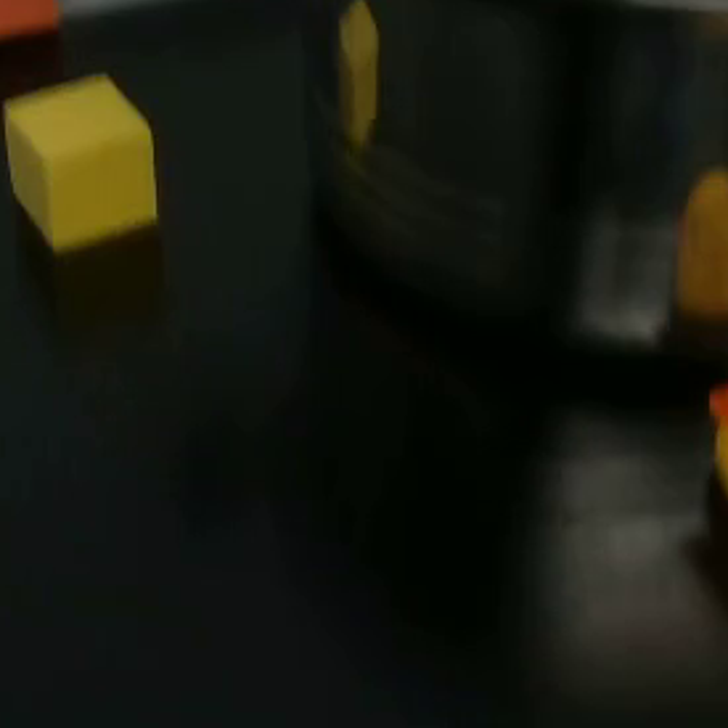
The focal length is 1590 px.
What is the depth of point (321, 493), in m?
0.422
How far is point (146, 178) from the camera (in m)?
0.521
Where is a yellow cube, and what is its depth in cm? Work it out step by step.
Position in the image: (83, 160)
Opposite edges: (61, 88), (103, 235)
Apparent span = sqrt((103 - 61)^2 + (235 - 88)^2) = 153 px
Real span ≈ 5.1 cm
Depth = focal length * real span / apparent span = 1590 * 5.1 / 153 = 53.0 cm
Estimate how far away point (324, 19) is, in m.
0.468
